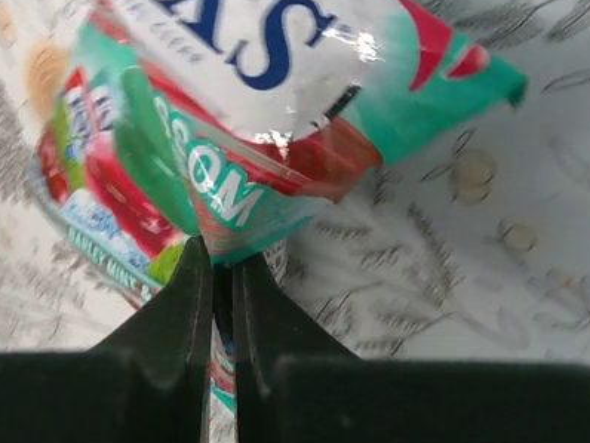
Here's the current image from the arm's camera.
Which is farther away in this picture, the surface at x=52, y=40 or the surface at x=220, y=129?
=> the surface at x=52, y=40
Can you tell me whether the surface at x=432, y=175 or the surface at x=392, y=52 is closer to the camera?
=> the surface at x=392, y=52
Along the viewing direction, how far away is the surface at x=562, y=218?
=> approx. 14.3 cm
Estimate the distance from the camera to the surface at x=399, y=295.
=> approx. 17.4 cm
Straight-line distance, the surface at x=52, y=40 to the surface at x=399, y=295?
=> approx. 15.8 cm
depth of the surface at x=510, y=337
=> approx. 16.2 cm
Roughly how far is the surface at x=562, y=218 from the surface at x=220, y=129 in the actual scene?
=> approx. 8.3 cm
